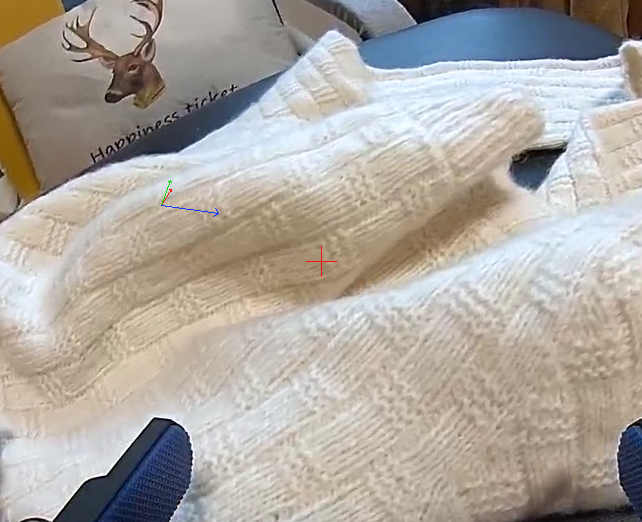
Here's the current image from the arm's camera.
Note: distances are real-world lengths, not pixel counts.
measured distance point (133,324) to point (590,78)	352 millimetres
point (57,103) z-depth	769 millimetres
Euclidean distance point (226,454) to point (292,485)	23 millimetres
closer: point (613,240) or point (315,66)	Point (613,240)
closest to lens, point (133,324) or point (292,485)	Point (292,485)
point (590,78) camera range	337 millimetres
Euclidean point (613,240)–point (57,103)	874 millimetres
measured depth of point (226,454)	151 millimetres
